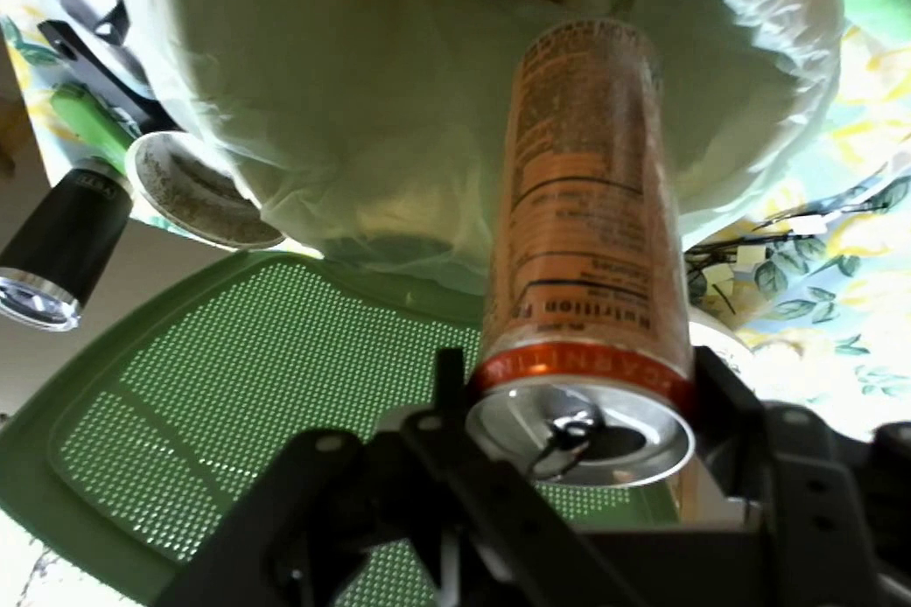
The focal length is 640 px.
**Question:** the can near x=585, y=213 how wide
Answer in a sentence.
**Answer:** The real-world width of the can near x=585, y=213 is close to 1.9 in.

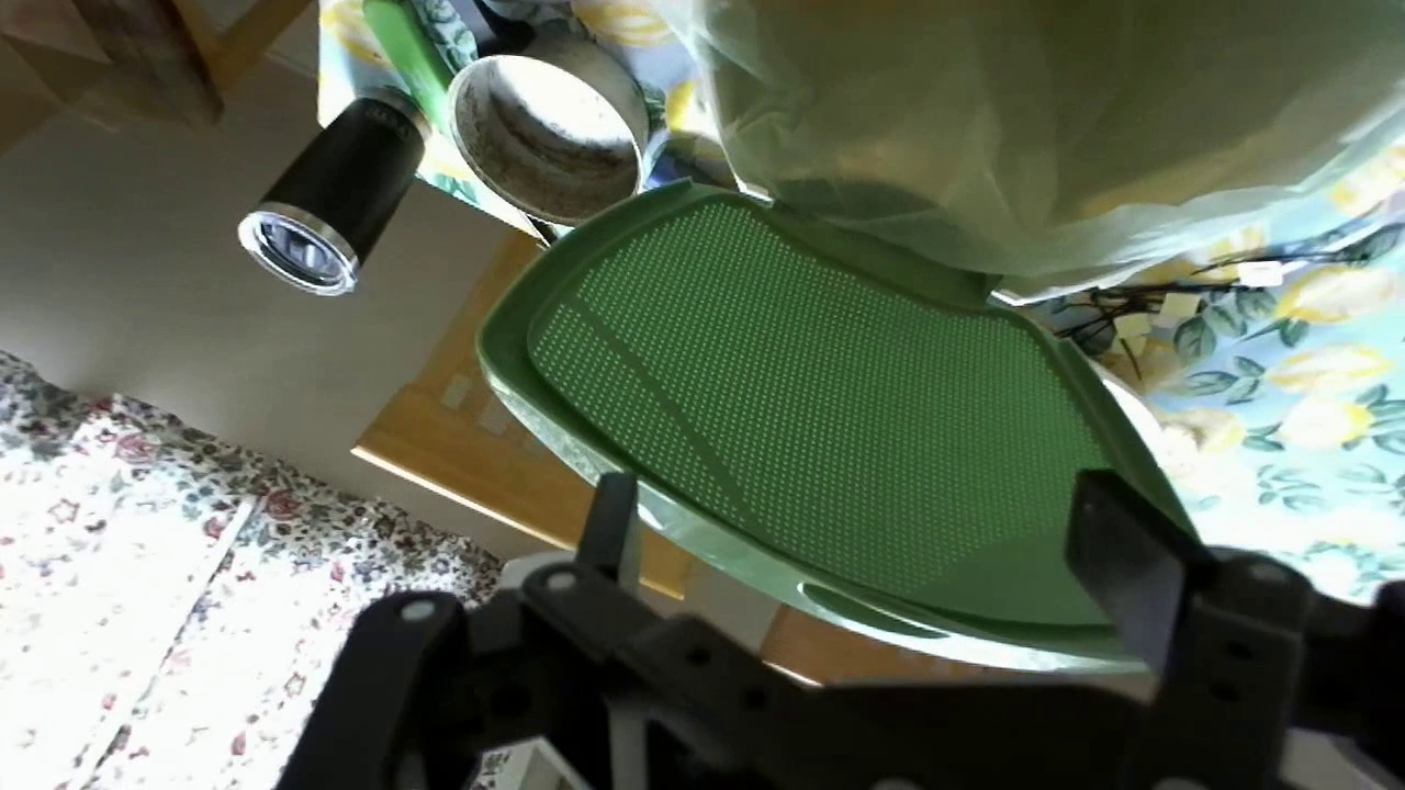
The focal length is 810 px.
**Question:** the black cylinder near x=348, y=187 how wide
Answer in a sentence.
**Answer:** The real-world width of the black cylinder near x=348, y=187 is close to 3.4 in.

